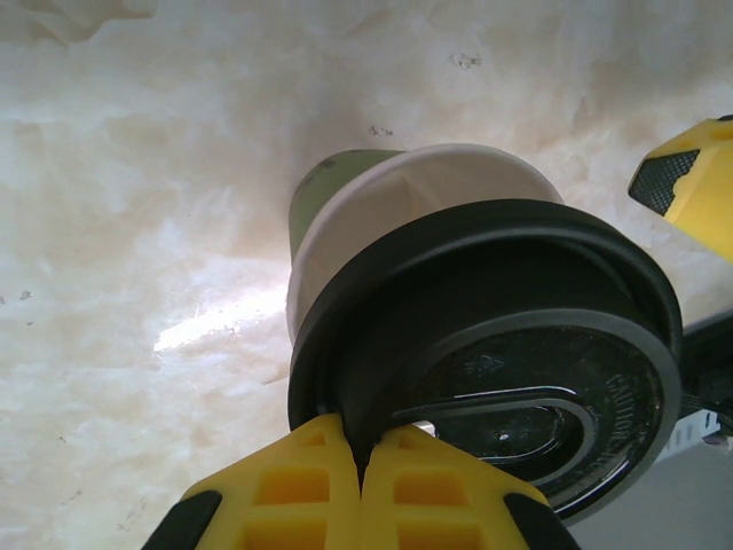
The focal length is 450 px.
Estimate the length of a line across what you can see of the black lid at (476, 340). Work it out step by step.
True span ≈ 7.2 cm
Endpoints: (316, 301), (679, 390)
Apparent span = √((679 - 316)² + (390 - 301)²) = 374 px
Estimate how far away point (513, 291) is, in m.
0.075
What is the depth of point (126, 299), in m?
0.215
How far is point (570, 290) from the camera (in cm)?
7.6
